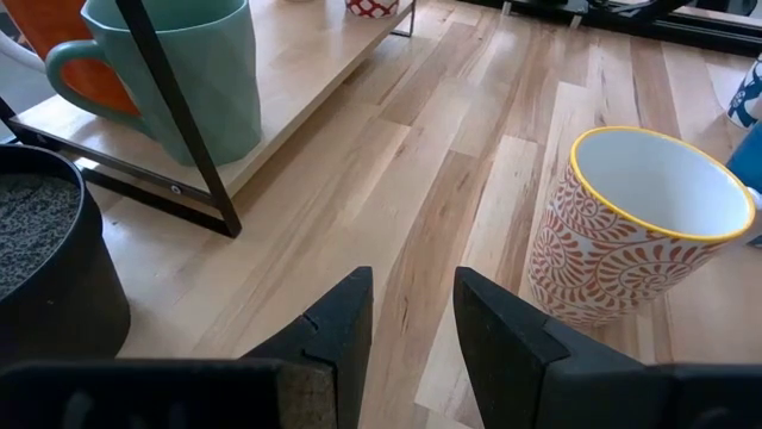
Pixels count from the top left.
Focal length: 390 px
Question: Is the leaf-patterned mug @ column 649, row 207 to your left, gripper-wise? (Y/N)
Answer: N.

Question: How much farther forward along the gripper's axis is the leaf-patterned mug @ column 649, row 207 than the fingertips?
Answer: 12.7 centimeters.

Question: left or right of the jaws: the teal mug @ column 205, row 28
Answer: Left.

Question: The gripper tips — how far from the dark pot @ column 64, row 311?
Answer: 17.4 centimeters.

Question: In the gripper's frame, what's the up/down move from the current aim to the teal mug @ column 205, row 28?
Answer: Up by 8.1 centimeters.

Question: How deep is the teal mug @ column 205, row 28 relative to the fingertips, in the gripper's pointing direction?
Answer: 13.1 centimeters.

